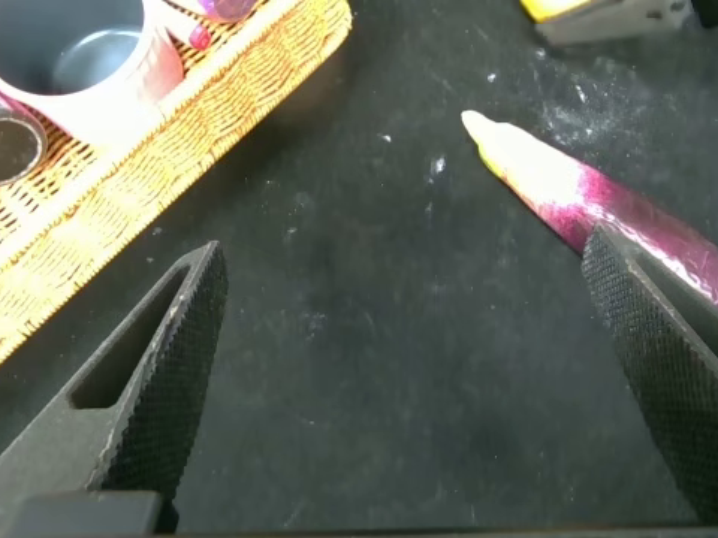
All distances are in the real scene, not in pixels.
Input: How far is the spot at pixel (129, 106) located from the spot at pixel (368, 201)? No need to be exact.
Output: ~137 millimeters
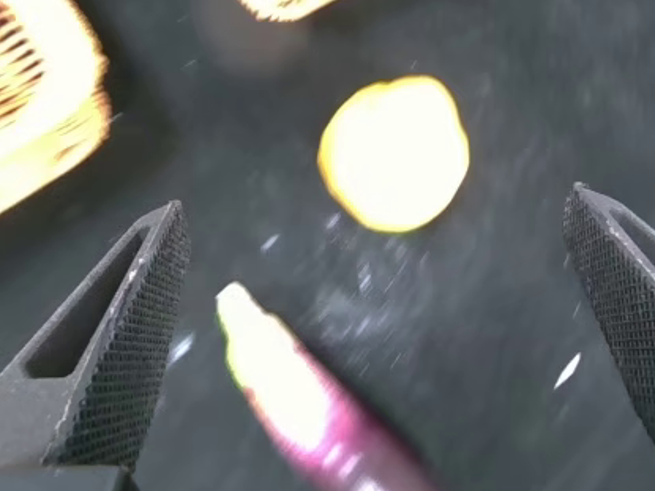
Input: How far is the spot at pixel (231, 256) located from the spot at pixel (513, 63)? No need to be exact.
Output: ~221 millimeters
